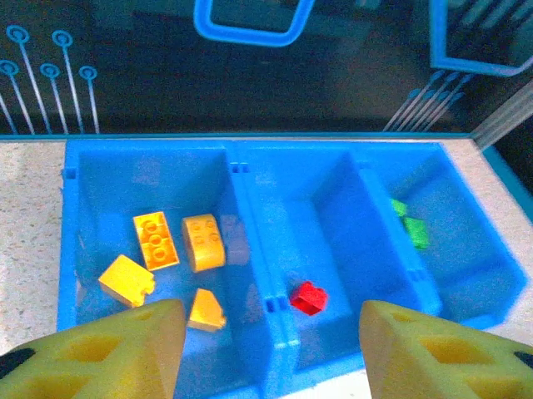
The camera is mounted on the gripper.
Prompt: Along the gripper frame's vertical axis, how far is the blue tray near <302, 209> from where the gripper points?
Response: Down: 14.5 centimeters

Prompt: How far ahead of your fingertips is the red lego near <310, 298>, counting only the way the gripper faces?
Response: About 19.9 centimeters

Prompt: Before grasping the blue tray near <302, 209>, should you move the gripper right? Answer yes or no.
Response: Yes

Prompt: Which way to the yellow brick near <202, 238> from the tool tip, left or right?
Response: Left

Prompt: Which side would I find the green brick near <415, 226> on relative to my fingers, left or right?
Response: Right

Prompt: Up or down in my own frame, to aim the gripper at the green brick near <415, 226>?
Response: Down

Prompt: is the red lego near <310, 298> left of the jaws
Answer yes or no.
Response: No

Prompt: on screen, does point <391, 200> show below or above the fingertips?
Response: Above

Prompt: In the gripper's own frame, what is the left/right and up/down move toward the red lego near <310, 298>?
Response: Right: 4.3 centimeters, down: 18.5 centimeters

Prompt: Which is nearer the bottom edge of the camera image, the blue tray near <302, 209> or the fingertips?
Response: The fingertips

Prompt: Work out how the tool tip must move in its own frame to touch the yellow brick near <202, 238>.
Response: Left: 7.2 centimeters, down: 12.0 centimeters, forward: 21.6 centimeters

